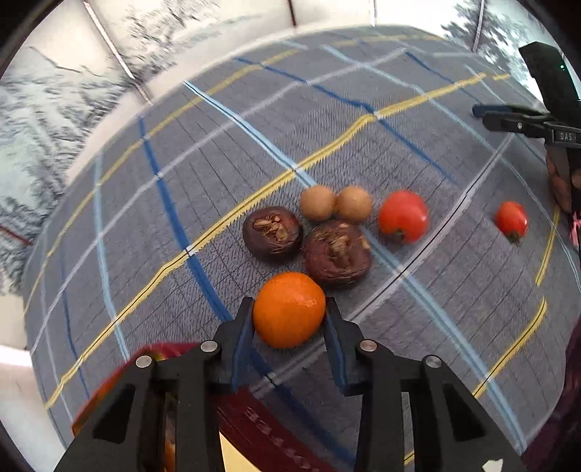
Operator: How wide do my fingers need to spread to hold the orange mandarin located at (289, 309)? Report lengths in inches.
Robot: 1.4
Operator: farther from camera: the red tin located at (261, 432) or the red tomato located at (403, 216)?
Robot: red tomato
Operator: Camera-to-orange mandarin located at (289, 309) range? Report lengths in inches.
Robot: 3.8
